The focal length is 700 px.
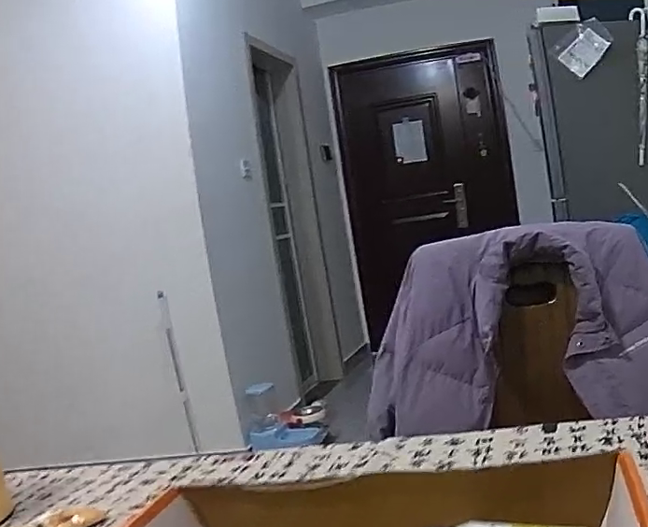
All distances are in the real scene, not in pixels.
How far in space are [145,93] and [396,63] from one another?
2389 millimetres

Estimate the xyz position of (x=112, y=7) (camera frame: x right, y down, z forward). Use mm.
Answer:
(-998, -1222, 2987)

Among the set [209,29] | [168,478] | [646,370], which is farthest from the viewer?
[209,29]

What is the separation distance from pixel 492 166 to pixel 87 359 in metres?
3.005

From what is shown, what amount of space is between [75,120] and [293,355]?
5.635 ft

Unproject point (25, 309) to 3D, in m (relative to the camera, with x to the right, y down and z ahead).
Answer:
(-1.473, 0.157, 3.212)

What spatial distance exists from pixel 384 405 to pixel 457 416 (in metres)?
0.164

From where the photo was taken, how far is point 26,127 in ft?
10.293

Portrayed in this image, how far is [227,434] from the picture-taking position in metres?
3.013

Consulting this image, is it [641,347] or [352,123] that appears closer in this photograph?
[641,347]

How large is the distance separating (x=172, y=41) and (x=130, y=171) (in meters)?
0.597

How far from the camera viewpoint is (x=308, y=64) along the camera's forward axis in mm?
4744

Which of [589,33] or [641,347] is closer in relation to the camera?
[641,347]

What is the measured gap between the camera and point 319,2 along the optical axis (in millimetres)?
4710

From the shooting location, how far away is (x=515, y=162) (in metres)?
4.725

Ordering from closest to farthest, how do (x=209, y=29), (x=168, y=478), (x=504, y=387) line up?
(x=168, y=478), (x=504, y=387), (x=209, y=29)

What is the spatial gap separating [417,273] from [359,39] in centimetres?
392.3

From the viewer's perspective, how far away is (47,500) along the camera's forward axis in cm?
75.5

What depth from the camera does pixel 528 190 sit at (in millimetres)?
4710

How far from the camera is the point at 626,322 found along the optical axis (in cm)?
115.0

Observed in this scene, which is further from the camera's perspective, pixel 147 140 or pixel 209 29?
pixel 209 29

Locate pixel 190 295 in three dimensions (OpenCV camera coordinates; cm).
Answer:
(-57.8, 12.4, 299.6)

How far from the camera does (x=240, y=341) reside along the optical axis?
124.90 inches
